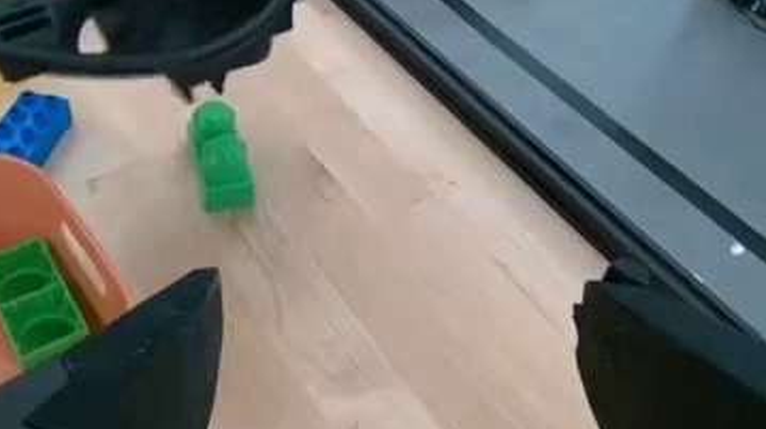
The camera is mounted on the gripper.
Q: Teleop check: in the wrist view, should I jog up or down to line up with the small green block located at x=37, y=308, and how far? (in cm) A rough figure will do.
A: 11 down
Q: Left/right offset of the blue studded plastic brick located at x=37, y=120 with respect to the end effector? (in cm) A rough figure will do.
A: 19 to the left
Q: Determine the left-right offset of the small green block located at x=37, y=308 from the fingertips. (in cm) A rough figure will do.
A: 14 to the left
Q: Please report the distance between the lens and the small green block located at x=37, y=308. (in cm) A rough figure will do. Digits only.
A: 32
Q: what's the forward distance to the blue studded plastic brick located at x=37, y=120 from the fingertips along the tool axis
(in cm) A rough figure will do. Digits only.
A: 31
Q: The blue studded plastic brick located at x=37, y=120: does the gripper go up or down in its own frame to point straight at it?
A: down
